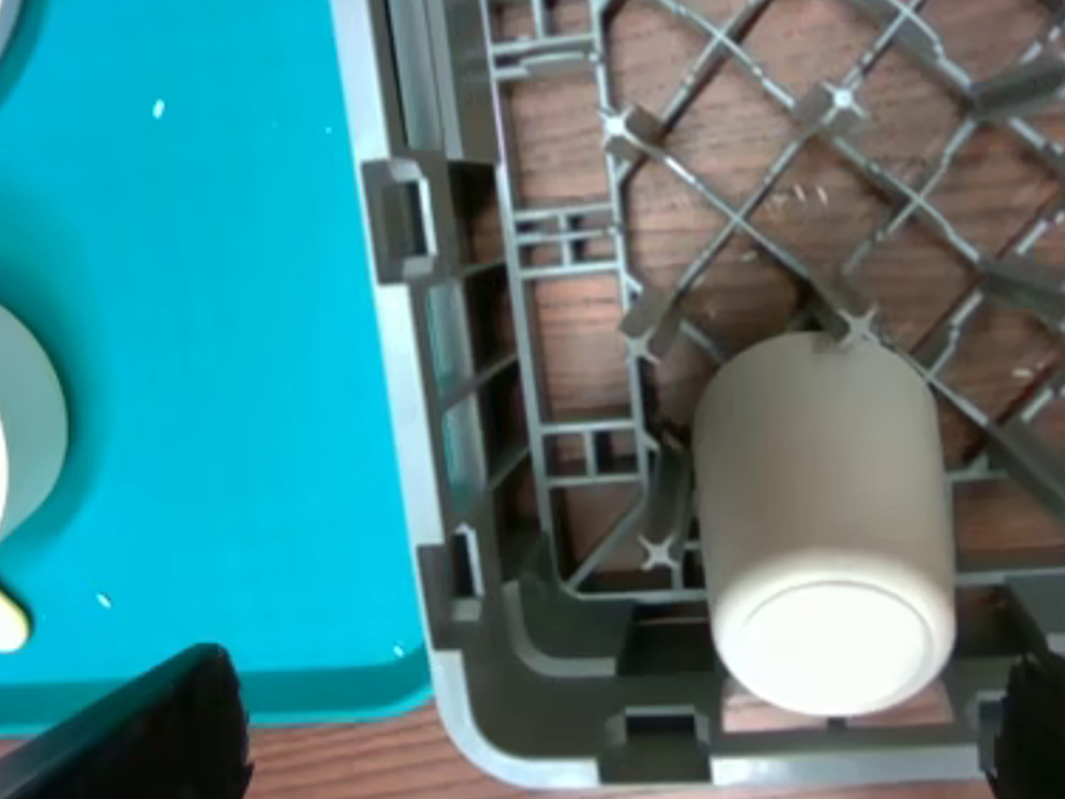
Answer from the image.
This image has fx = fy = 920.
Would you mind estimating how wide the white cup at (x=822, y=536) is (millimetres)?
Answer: Edge to edge, the white cup at (x=822, y=536) spans 62 mm.
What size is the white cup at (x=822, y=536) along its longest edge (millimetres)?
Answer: The estimate for the length of the white cup at (x=822, y=536) is 100 mm.
